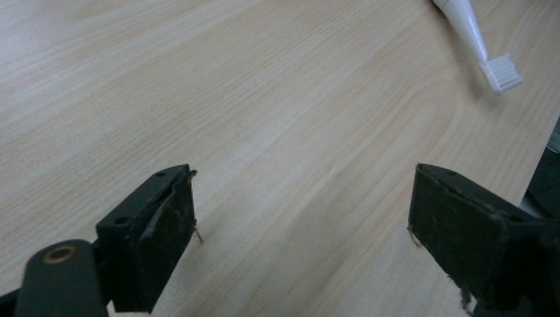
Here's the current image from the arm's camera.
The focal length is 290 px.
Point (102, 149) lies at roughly 127 mm from the camera.
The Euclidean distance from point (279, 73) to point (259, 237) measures 93 mm.
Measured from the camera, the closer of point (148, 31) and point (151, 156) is point (151, 156).
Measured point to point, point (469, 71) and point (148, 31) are 205 mm apart.
